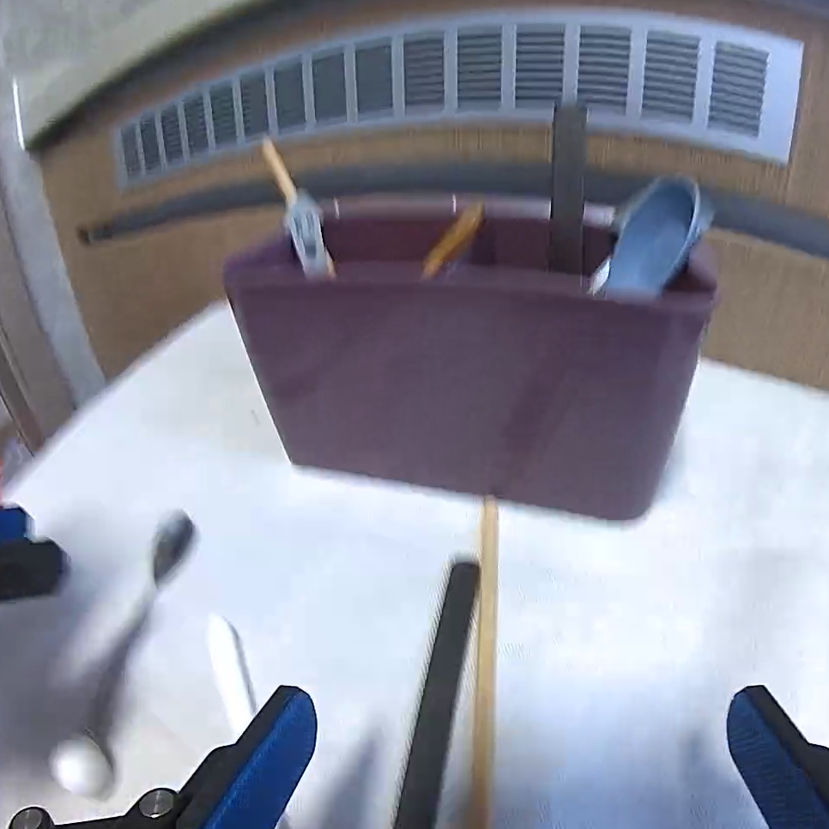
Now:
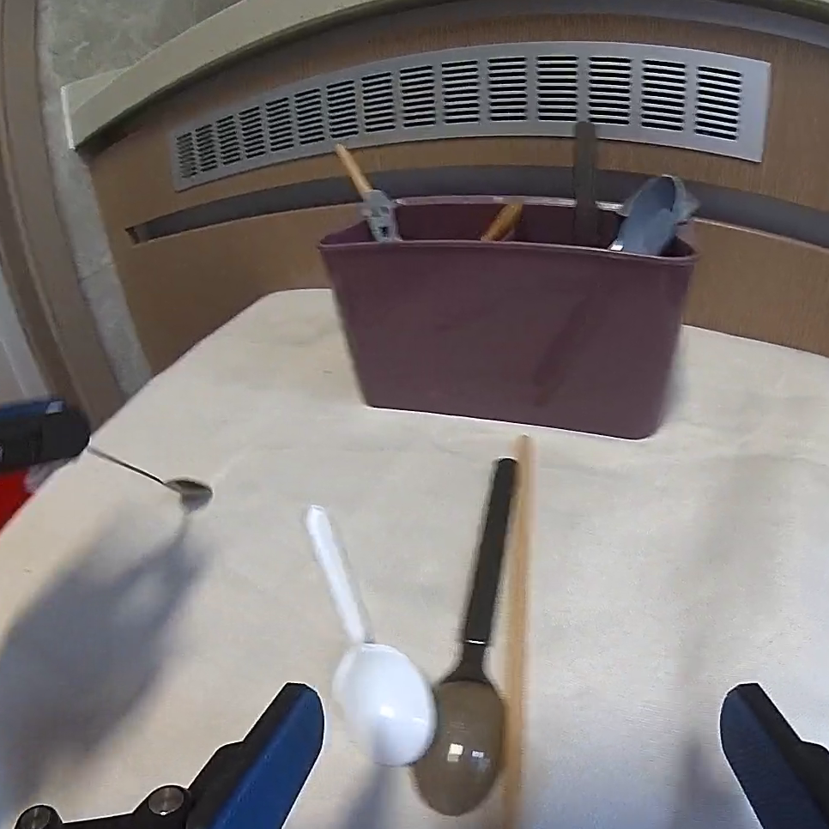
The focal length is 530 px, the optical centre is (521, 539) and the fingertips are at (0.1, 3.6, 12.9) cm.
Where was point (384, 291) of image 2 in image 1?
[300, 341]
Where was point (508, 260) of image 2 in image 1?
[463, 303]
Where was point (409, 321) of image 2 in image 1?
[335, 378]
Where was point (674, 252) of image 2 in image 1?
[681, 286]
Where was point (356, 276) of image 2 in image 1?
[266, 322]
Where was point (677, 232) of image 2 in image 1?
[685, 259]
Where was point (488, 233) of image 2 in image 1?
[439, 248]
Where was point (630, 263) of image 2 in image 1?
[624, 311]
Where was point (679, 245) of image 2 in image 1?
[687, 276]
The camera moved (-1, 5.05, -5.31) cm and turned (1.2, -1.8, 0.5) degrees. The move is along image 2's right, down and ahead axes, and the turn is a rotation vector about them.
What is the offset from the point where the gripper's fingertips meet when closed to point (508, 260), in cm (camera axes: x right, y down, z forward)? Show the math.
In image 1: (463, 303)
Lens distortion: too large to triangulate
Depth by eye ≈ 20.9 cm
Right of the camera ≈ -0.5 cm
Down from the camera ≈ -12.2 cm
From the fingertips = (right, down, depth) - fingertips = (-0.5, -12.2, 20.9) - (0.1, 3.6, 12.9) = (-0.6, -15.8, 8.0) cm
Is that point where the fingertips would close? no
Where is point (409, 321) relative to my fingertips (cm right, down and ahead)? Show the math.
In image 1: (335, 378)
Lens distortion: too large to triangulate
Depth by eye ≈ 24.6 cm
Right of the camera ≈ -5.6 cm
Down from the camera ≈ -10.9 cm
From the fingertips = (right, down, depth) - fingertips = (-5.6, -10.9, 24.6) - (0.1, 3.6, 12.9) = (-5.7, -14.5, 11.7) cm
Is that point where the fingertips would close? no
